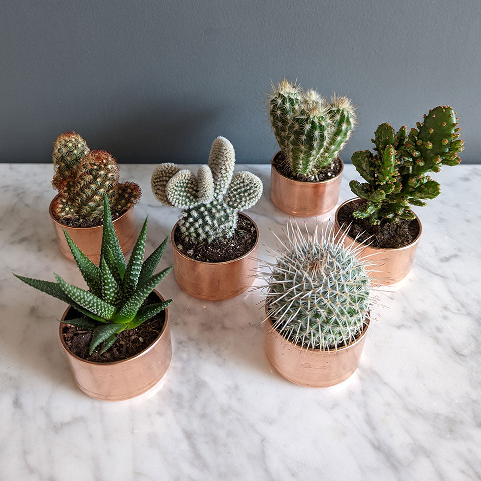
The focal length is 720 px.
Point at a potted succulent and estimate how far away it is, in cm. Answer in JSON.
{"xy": [113, 319], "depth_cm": 47.4}
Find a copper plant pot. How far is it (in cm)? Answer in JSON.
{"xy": [123, 370], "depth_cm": 47.2}
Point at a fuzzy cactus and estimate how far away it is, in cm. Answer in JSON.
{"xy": [317, 289], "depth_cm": 46.2}
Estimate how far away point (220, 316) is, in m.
0.552
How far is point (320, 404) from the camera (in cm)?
49.6
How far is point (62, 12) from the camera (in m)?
0.584
